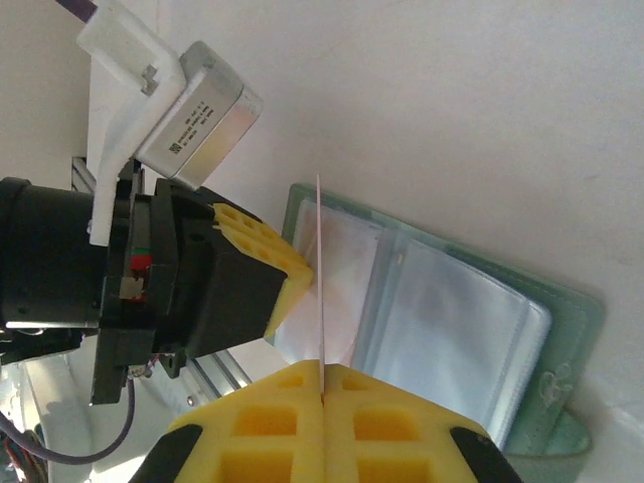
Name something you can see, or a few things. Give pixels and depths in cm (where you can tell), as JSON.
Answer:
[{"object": "card", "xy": [320, 273]}, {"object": "holder", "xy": [483, 333], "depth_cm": 15.4}]

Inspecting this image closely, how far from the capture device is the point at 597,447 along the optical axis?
0.437ft

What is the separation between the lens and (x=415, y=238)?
178 mm

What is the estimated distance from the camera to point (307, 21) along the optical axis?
215 millimetres

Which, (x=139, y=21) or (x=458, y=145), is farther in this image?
(x=458, y=145)

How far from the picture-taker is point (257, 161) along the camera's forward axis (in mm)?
259

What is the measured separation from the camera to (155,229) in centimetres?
14.5

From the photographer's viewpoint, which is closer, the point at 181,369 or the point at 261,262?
the point at 261,262

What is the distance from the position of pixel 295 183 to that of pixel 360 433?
17.8 cm

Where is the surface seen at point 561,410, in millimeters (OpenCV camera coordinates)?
(85, 60, 138)

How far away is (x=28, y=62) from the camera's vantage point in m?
0.507

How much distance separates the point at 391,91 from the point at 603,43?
0.080 metres

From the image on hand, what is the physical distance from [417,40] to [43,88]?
0.564 meters

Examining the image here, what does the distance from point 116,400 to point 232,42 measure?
231 millimetres

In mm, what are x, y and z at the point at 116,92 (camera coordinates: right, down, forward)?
(-228, -167, 438)

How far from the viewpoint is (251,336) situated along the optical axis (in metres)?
0.184

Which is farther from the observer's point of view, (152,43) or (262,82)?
(262,82)

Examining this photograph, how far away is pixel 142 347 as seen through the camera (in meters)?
0.137
